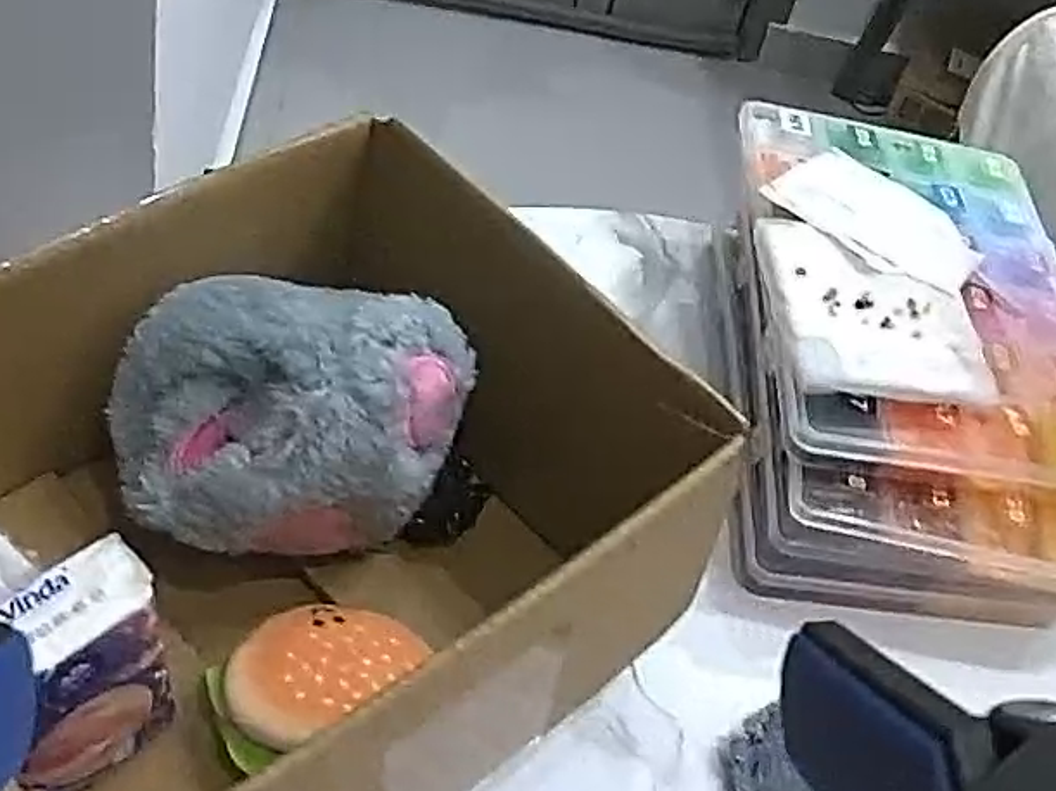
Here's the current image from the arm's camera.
Tell me which way the grey plush mouse at pixel (275, 415) should move sideways to be centred in the frame.
right
Quick one: the grey plush mouse at pixel (275, 415) narrower than 50 millimeters? (Y/N)
N
